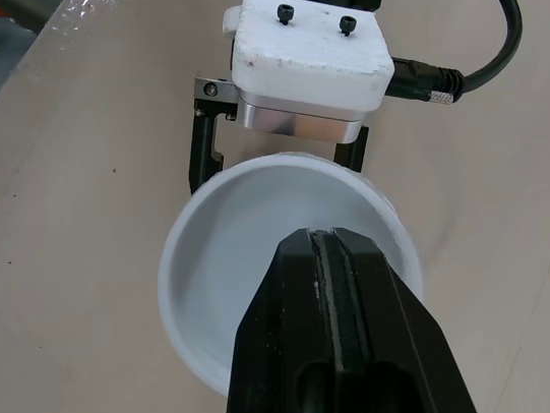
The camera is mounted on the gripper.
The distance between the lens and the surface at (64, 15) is 24.3 cm.
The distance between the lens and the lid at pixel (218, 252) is 11.1 cm.
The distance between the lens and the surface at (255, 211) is 11.3 cm.
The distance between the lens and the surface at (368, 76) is 10.8 cm.
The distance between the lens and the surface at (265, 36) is 11.2 cm.
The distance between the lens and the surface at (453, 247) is 29.0 cm.
